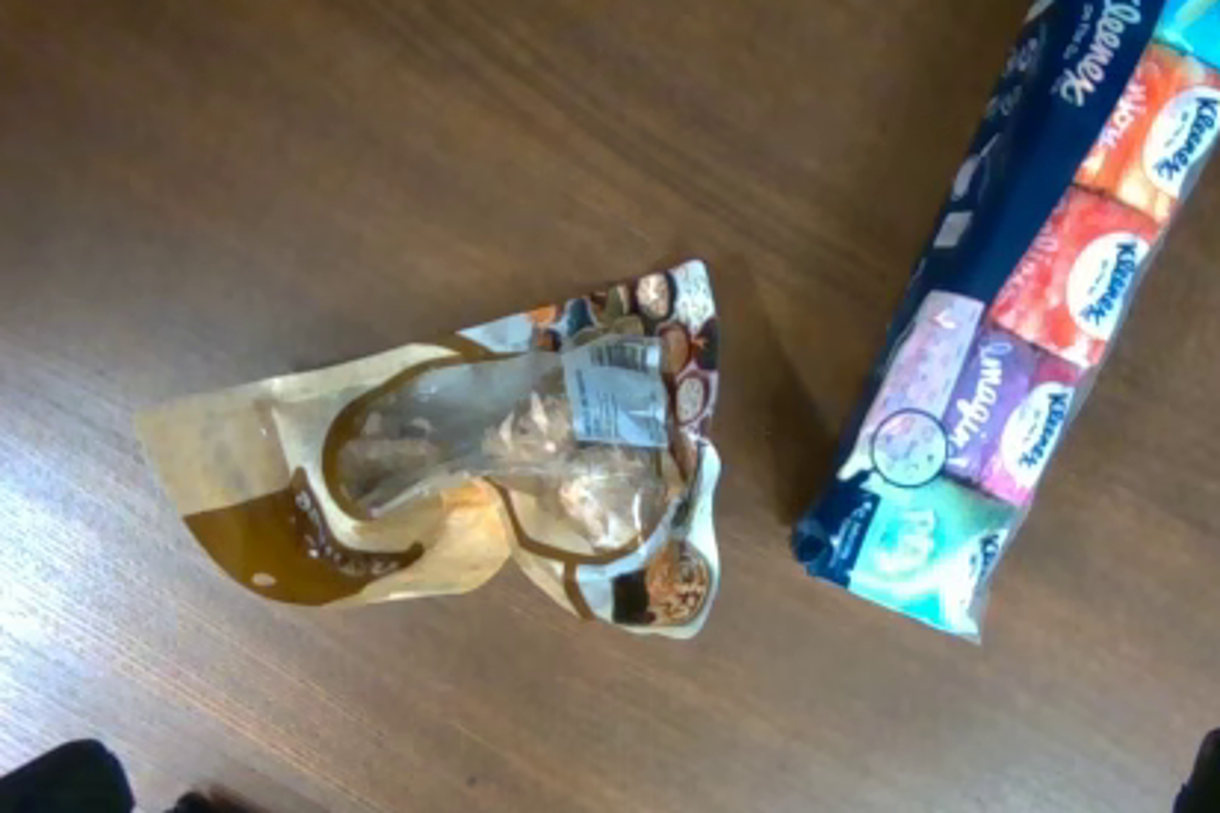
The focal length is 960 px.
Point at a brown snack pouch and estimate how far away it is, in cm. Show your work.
Location: (497, 441)
Edges: (228, 573), (710, 443)
Span in the image = √((710 − 228)² + (573 − 443)²) = 499 px
Physical span ≈ 17.7 cm
Distance = focal length × physical span / span in the image = 960 × 17.7 / 499 = 34.1 cm
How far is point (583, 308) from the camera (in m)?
0.381
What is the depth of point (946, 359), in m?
0.327
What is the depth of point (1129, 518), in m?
0.395
